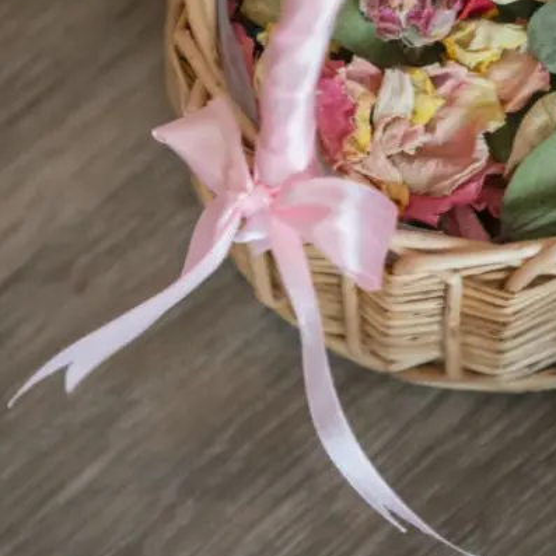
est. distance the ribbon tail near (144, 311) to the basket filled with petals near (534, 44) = 130mm
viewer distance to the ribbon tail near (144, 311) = 588mm
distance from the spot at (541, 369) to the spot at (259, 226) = 110mm
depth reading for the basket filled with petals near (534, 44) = 630mm
